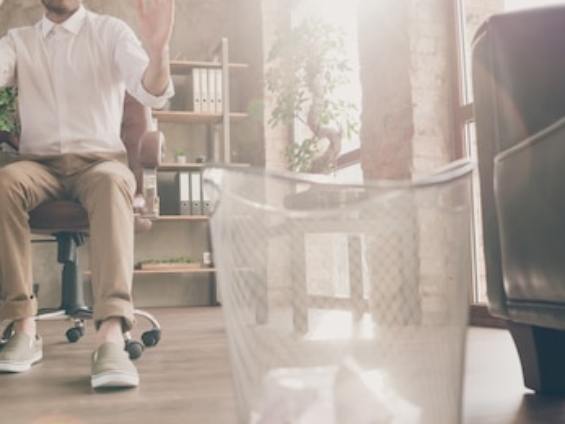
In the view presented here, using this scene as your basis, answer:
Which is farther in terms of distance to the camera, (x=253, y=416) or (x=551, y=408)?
(x=551, y=408)

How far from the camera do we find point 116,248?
1.71m

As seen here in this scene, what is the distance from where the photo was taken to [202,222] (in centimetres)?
499

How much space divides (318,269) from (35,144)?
55.2 inches

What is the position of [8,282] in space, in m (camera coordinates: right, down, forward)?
(-0.75, 0.19, 1.74)

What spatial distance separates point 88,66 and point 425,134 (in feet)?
5.35

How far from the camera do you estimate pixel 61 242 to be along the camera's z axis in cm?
264

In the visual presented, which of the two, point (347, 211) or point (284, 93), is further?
point (284, 93)

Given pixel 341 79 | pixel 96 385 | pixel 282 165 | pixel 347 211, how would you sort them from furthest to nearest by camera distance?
pixel 282 165 > pixel 341 79 > pixel 96 385 > pixel 347 211

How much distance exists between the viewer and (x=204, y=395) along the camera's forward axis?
1.41 meters

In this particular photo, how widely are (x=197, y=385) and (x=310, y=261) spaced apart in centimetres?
86

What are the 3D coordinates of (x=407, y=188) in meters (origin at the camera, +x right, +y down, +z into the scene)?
(0.12, -0.02, 0.65)

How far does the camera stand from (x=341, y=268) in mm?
867

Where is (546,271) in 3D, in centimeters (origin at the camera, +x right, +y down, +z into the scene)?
(42, 10, 114)

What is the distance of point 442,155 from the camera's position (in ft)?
10.3

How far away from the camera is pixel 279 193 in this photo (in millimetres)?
680

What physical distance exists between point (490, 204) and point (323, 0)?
3547 mm

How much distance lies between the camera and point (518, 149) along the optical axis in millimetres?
1221

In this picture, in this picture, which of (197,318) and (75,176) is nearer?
(75,176)

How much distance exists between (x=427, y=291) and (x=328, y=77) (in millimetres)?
3127

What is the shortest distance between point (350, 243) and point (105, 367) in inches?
36.5

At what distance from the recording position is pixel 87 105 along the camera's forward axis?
205 centimetres

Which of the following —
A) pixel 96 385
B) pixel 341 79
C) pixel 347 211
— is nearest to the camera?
pixel 347 211
